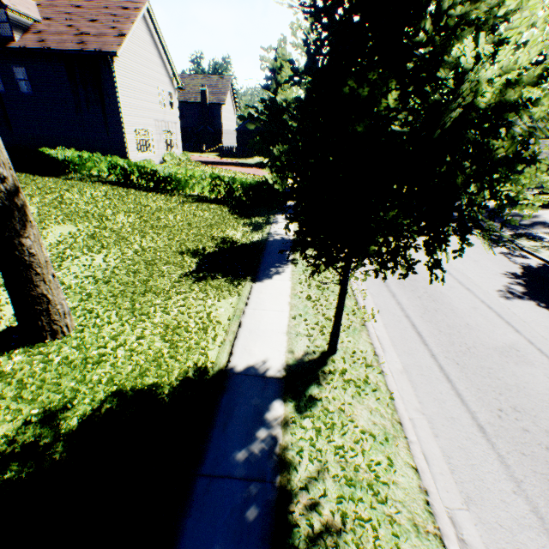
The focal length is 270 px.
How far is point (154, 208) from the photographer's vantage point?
13859mm

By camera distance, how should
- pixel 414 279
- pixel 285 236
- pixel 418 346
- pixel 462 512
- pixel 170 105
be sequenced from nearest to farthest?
pixel 462 512
pixel 418 346
pixel 414 279
pixel 285 236
pixel 170 105

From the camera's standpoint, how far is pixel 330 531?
3209mm

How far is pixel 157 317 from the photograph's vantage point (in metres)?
6.57

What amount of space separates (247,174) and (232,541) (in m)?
29.9

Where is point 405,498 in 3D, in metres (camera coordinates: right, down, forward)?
(1.69, 2.90, 3.54)

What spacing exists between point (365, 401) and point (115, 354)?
190 inches

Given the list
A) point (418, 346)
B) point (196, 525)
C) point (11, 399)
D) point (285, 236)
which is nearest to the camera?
point (196, 525)

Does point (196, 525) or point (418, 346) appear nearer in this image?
point (196, 525)

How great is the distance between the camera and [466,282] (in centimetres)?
959

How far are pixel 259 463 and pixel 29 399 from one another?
374cm

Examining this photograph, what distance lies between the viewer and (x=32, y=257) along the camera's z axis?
4.79 meters

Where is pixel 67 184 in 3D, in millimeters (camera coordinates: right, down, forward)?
(-11597, -5066, 15367)

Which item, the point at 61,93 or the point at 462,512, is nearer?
the point at 462,512

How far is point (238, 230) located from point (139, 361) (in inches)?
337

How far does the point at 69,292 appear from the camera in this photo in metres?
6.80

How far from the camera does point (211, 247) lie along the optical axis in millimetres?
10648

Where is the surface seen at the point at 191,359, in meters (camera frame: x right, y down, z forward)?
(-1.67, 1.72, 5.54)

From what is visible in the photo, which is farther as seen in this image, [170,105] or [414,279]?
[170,105]

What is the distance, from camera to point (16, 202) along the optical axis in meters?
4.45

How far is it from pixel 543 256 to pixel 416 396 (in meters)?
12.1

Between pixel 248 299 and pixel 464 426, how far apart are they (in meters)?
5.31

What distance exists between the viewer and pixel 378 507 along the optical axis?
11.3 ft
